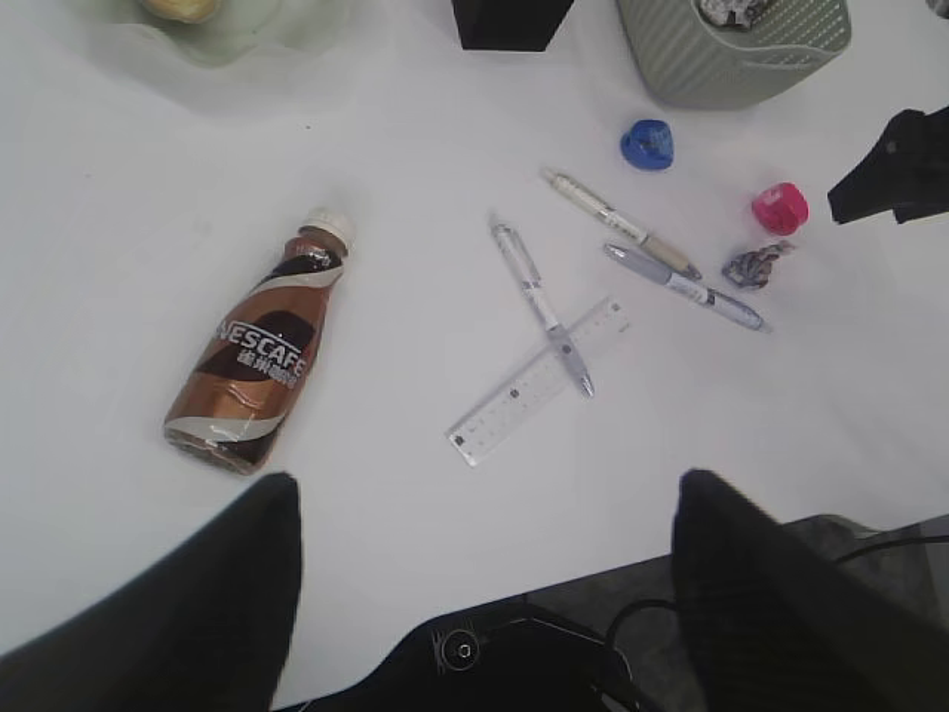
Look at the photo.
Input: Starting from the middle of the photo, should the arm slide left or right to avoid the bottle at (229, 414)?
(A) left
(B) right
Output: B
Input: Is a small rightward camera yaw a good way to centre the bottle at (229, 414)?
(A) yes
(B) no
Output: B
